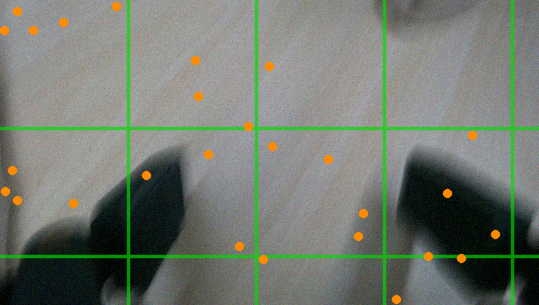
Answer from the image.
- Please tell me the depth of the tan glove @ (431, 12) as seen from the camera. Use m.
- ~0.159 metres
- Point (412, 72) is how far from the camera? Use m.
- ~0.138 metres
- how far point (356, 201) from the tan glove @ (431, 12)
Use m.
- ~0.128 metres
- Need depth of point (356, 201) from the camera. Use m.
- ~0.108 metres
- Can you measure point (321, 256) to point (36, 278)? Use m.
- ~0.079 metres
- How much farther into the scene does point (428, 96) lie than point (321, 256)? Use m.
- ~0.033 metres
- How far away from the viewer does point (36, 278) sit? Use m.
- ~0.047 metres
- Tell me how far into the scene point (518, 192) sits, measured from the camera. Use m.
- ~0.110 metres
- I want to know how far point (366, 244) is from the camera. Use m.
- ~0.100 metres
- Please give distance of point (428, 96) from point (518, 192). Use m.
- ~0.054 metres
